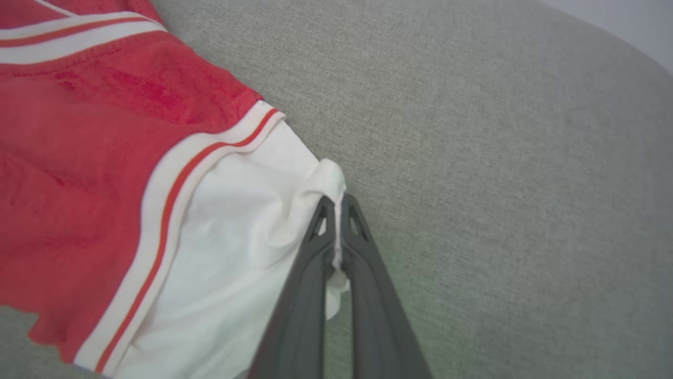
Need depth of the spot at (152,158) from the camera. Measure in centimeters.
9.9 centimetres
Roughly how much farther back than the spot at (146,198) is the spot at (175,16) (centimeters)?
6.1 centimetres
What depth does the camera see the spot at (284,76) at (centimeters)?
15.5 centimetres
Is the spot at (598,167) nearer to the camera than the spot at (266,110), or the other way round?
the spot at (266,110)
Report the depth value at the spot at (527,57). Measure in centimeters.
18.8 centimetres
